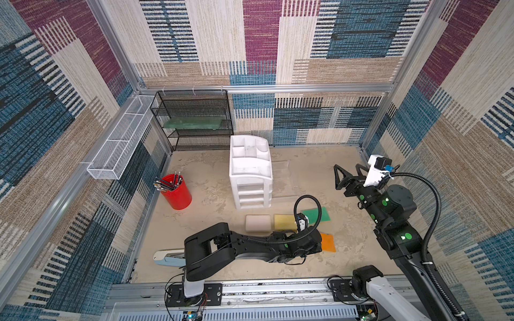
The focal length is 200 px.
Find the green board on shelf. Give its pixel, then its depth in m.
(214, 123), 0.951 m
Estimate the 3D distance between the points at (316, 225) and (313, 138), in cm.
73.8
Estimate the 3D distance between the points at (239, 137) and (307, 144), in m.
0.53
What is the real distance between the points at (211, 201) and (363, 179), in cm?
69.7
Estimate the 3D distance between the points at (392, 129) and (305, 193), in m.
0.53
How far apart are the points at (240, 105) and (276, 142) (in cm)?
33.2
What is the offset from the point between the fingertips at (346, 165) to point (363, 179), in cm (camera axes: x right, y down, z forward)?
1.0, 3.9, -9.3
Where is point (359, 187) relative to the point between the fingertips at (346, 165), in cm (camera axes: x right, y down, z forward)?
0.4, 6.3, -8.2
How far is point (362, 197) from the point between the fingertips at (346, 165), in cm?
12.8
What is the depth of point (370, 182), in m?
0.58
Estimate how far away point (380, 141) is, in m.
1.11
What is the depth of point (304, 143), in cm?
126.8
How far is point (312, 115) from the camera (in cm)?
111.6
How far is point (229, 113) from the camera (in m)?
1.05
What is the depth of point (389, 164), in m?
0.54
